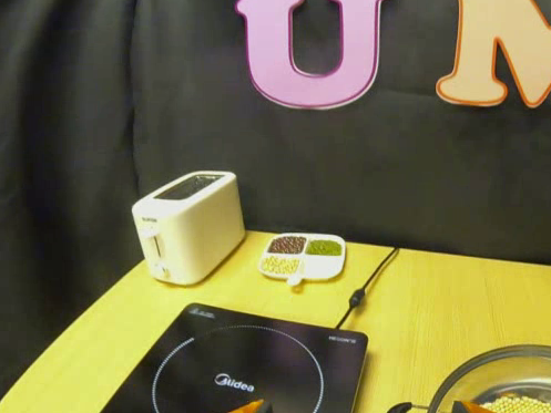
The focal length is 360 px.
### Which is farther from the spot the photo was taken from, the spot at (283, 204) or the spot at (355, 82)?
the spot at (283, 204)

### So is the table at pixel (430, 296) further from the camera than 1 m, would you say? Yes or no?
no

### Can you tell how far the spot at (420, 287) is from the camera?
roughly 0.540 m

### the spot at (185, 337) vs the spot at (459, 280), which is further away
the spot at (459, 280)

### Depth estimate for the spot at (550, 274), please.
roughly 0.521 m

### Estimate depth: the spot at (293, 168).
roughly 0.689 m

